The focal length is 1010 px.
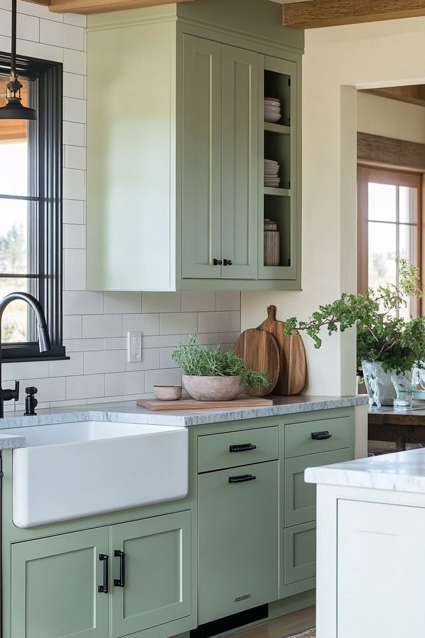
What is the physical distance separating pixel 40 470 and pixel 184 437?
73cm

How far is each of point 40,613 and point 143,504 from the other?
56 centimetres

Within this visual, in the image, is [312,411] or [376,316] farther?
[376,316]

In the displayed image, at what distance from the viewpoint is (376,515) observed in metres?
2.66

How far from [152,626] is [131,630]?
0.39 feet

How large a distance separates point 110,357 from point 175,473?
2.85 ft

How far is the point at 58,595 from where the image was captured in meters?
3.49

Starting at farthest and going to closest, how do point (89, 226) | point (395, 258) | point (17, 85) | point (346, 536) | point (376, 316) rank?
1. point (395, 258)
2. point (376, 316)
3. point (89, 226)
4. point (17, 85)
5. point (346, 536)

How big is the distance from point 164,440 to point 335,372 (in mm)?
1394

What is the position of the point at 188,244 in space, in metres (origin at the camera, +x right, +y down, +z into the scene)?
(-0.10, -0.32, 4.39)

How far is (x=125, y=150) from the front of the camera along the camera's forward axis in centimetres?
444

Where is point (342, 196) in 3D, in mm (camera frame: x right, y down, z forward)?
(643, -606, 4980)

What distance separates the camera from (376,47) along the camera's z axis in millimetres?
4950

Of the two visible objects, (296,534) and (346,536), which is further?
(296,534)

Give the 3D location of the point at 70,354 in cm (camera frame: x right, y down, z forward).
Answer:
(-62, 16, 441)

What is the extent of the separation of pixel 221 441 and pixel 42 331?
89 centimetres

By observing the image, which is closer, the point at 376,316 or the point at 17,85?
the point at 17,85

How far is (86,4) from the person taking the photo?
4.27 m

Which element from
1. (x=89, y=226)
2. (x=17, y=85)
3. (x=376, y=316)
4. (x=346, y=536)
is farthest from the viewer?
(x=376, y=316)

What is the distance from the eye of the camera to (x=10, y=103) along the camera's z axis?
3814 mm

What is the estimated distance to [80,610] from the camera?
11.7 ft

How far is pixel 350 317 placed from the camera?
4650 mm

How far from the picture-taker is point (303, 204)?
5096 mm
